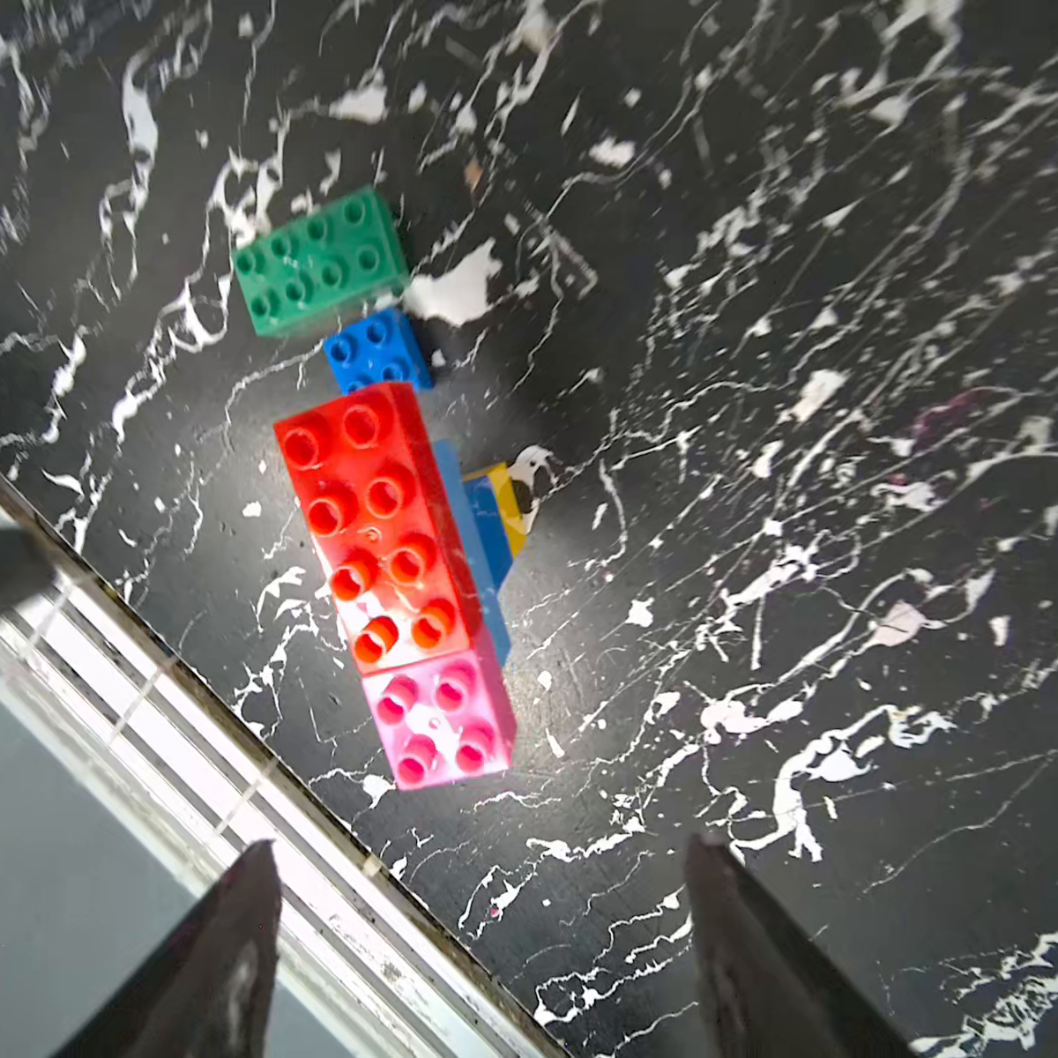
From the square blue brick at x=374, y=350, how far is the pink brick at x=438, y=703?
5.6 inches
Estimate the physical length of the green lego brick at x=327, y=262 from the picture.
2.6 inches
